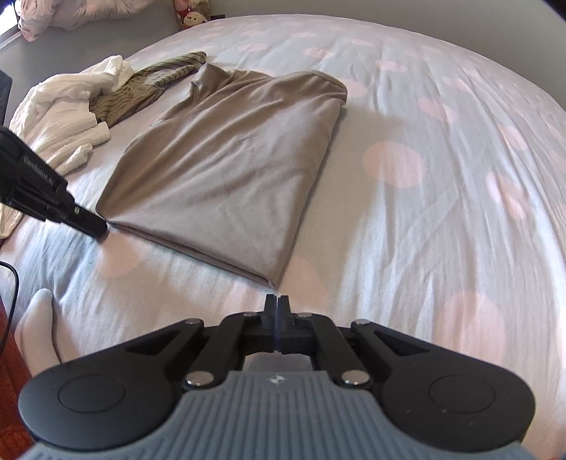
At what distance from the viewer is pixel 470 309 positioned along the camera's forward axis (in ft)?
0.494

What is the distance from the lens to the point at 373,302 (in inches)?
6.45

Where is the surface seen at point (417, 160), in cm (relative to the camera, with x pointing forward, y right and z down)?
(23.8, 14.3, -8.0)

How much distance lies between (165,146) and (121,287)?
133mm

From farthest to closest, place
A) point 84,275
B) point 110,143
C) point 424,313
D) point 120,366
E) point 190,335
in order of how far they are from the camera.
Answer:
point 110,143 > point 84,275 > point 424,313 > point 190,335 > point 120,366

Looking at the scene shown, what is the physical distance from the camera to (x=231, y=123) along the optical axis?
24.0 cm

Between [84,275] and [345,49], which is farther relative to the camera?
[345,49]

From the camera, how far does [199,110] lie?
270mm

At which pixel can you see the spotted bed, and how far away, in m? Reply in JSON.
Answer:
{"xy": [442, 212], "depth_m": 0.200}

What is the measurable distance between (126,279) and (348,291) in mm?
171

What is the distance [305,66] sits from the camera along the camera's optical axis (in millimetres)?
390

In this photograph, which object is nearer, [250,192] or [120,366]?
[120,366]

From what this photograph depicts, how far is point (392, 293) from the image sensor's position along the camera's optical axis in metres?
0.165

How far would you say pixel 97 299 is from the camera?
0.581 ft

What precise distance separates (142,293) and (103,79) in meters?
0.411

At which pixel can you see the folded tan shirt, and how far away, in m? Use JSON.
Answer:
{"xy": [226, 170], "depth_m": 0.212}

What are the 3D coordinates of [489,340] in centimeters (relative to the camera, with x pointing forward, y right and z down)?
(13.4, 15.1, 7.5)

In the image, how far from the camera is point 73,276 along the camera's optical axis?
0.190 metres

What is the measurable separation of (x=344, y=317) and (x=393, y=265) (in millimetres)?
53
